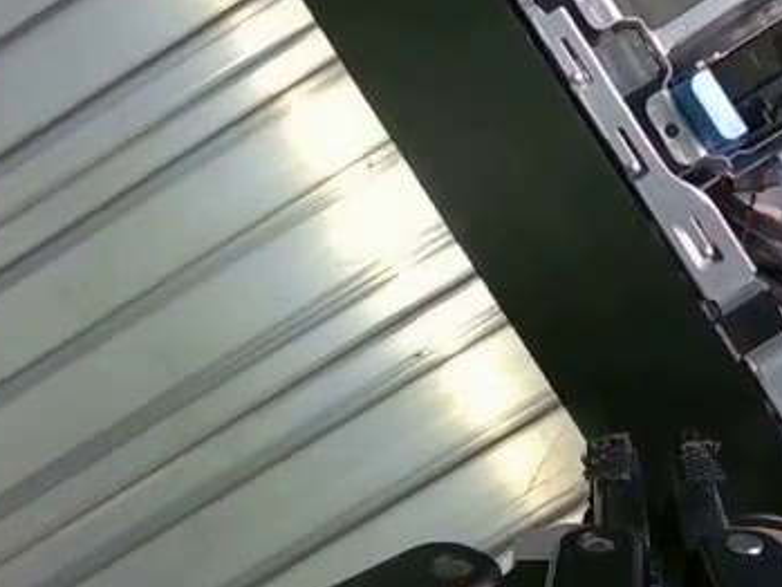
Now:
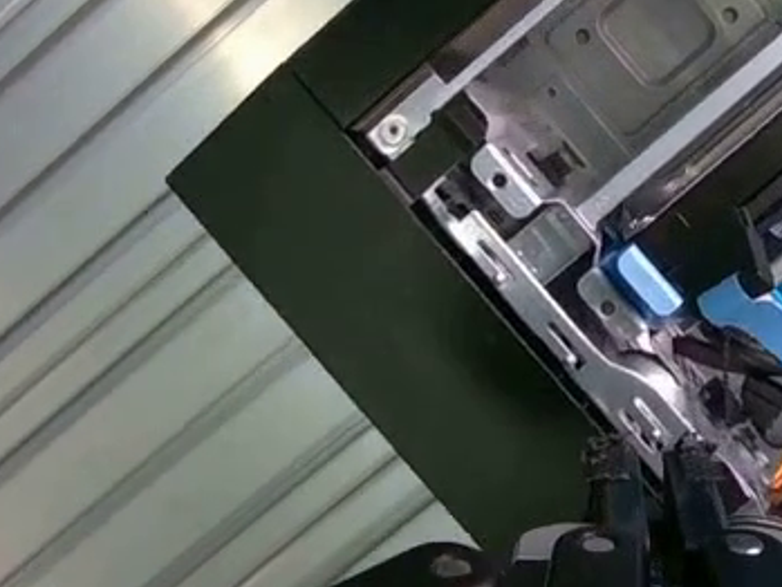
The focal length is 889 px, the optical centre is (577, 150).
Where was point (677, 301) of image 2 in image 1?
[743, 129]
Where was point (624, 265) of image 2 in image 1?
[697, 86]
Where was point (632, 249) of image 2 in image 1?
[706, 74]
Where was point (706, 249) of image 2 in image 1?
[772, 91]
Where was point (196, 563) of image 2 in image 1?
[165, 412]
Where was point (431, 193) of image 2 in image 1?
out of view
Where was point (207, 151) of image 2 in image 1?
out of view
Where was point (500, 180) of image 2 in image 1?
out of view
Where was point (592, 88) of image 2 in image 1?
out of view
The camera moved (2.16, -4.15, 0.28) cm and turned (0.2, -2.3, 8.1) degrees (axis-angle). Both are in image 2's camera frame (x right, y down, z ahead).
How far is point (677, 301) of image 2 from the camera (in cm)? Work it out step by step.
Match in image 1: (743, 129)
Lens distortion: small
Corrected for the turn = (743, 129) rotated by (-0.2, 2.3, -8.1) degrees = (776, 106)
Parallax in y = 106 - 301 = -195 px
Pixels from centre = 106 - 150 = -44 px
Depth = (focal length × move down - pixels from centre × move ahead) / parallax = (889 × (-4.15) - (-44) × 0.28) / (-195) = (-3689.35 - (-12.32)) / (-195) = -3677.03 / (-195) = 18.9 cm
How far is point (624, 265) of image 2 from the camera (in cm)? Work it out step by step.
Match in image 1: (697, 86)
Lens distortion: small
Corrected for the turn = (697, 86) rotated by (-0.2, 2.3, -8.1) degrees = (723, 70)
Parallax in y = 70 - 265 = -195 px
Pixels from centre = 70 - 150 = -80 px
Depth = (focal length × move down - pixels from centre × move ahead) / parallax = (889 × (-4.15) - (-80) × 0.28) / (-195) = (-3689.35 - (-22.4)) / (-195) = -3666.95 / (-195) = 18.8 cm
